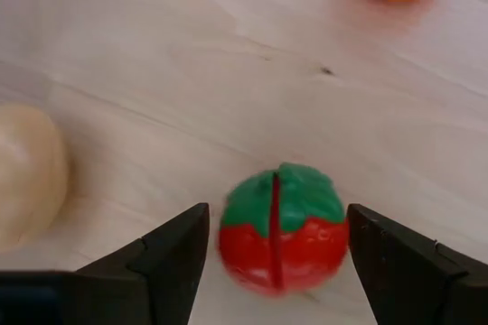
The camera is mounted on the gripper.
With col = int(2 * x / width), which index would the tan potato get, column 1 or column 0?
Column 0

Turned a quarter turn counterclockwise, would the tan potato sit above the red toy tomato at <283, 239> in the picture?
No

